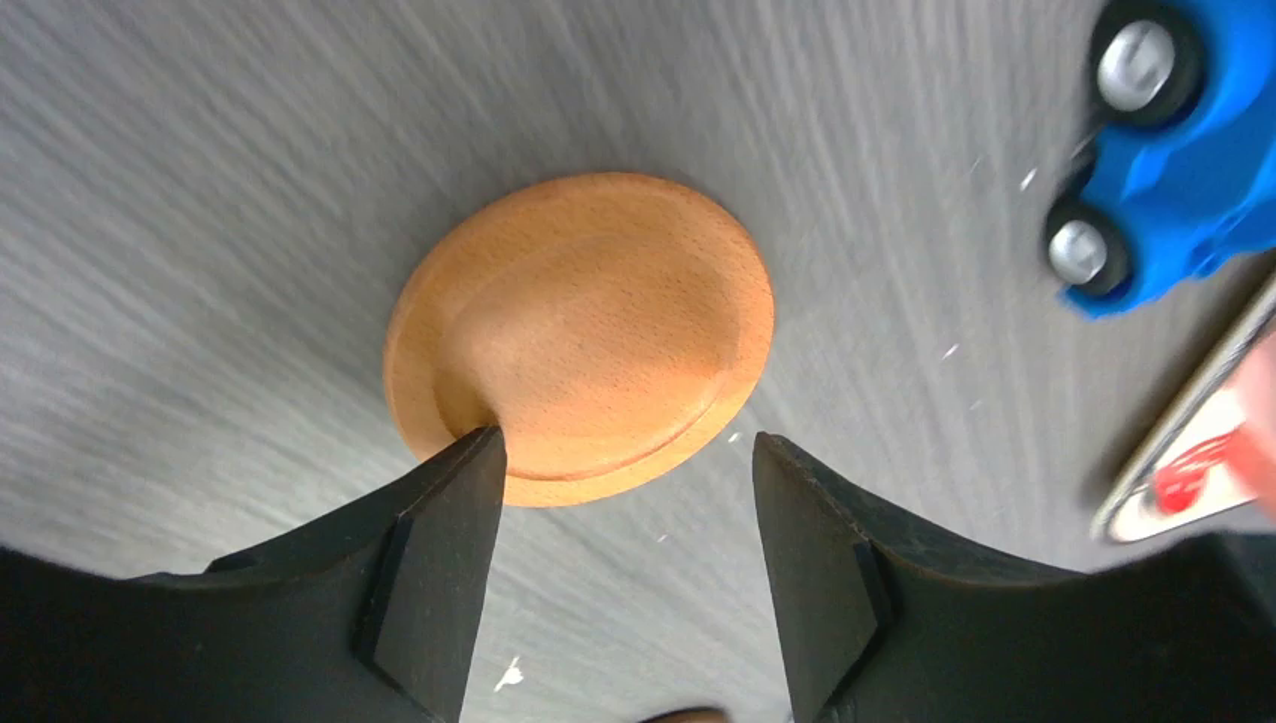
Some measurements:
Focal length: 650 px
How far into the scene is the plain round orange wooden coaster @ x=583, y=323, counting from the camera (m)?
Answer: 0.137
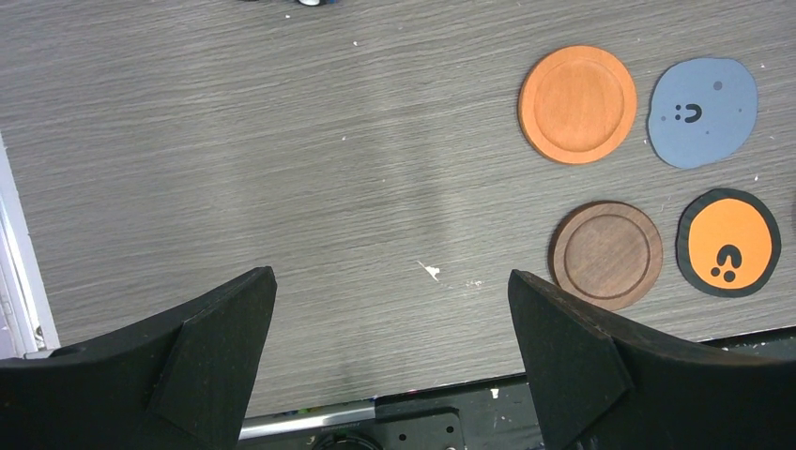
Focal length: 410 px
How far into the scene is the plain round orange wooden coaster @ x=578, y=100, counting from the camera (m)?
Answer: 0.310
